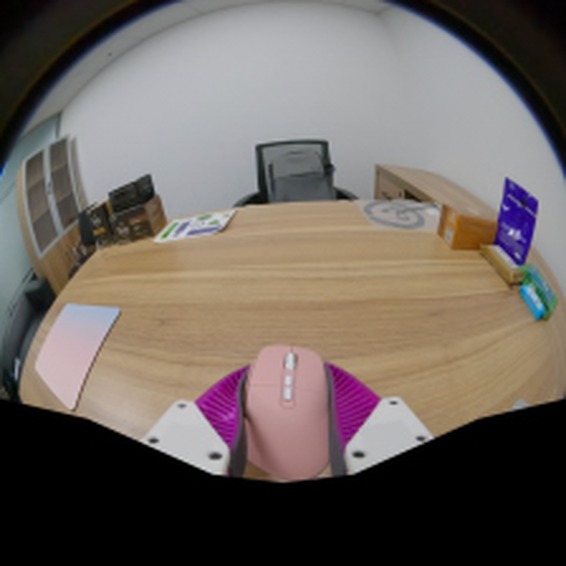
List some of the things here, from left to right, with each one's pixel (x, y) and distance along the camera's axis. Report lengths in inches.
brown box: [130, 226]; 19.3 in
black box: [137, 193]; 17.6 in
white printed paper: [218, 221]; 20.7 in
black mesh office chair: [301, 170]; 40.8 in

